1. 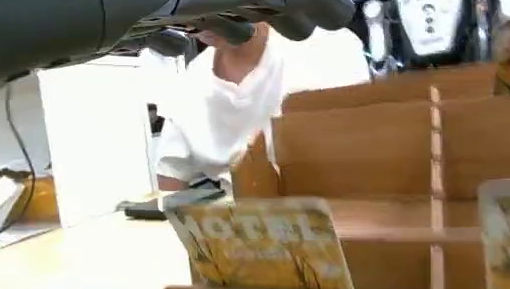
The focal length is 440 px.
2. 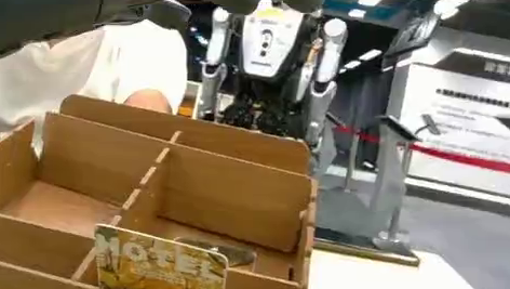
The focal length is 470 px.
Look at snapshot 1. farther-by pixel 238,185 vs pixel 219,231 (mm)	89
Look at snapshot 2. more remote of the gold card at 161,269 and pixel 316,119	pixel 316,119
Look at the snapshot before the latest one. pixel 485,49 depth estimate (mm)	1891
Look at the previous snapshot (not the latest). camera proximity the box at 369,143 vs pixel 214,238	pixel 214,238
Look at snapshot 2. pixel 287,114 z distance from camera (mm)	2288
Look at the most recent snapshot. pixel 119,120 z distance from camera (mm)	340
